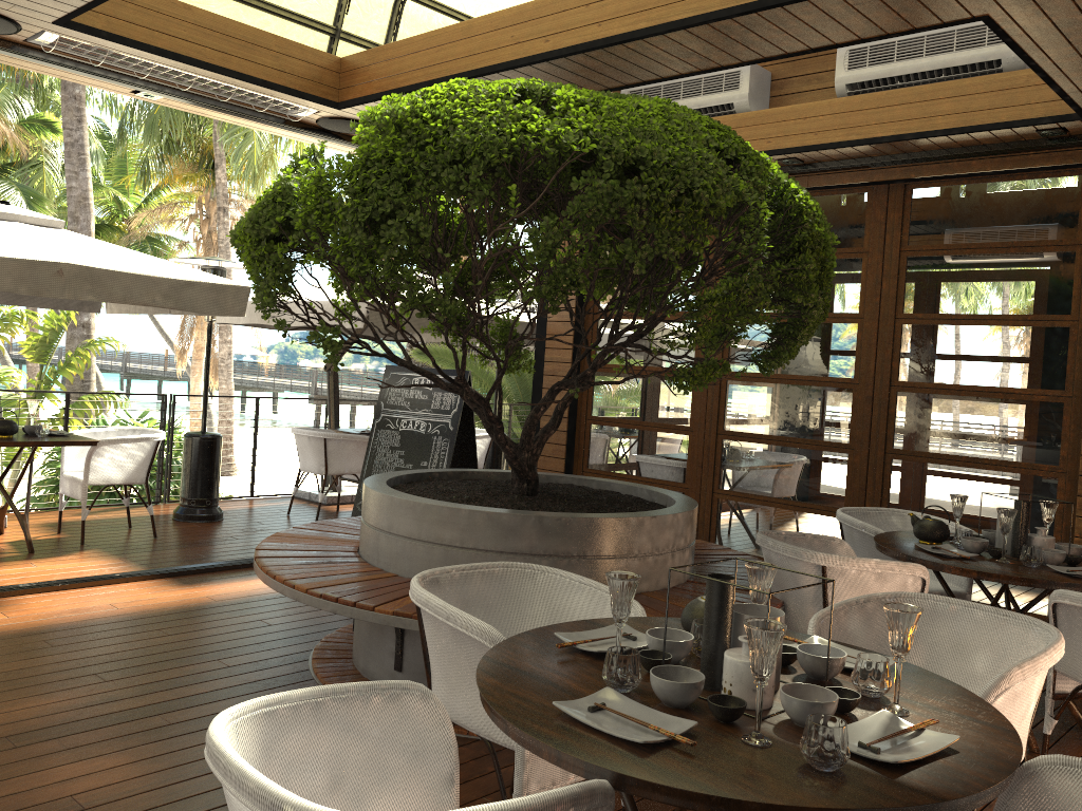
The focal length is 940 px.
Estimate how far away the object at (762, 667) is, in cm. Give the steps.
Opposite edges: (767, 616), (762, 748)
Actual span ≈ 25.2 cm
Apparent span = √((767 − 762)² + (748 − 616)²) = 132 px
Distance = focal length × actual span ÷ apparent span = 940 × 25.2 ÷ 132 = 179.5 cm
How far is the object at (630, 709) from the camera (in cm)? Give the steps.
Opposite edges: (553, 703), (696, 723)
Actual span ≈ 28.2 cm
Apparent span = √((696 − 553)² + (723 − 703)²) = 144 px
Distance = focal length × actual span ÷ apparent span = 940 × 28.2 ÷ 144 = 184.1 cm
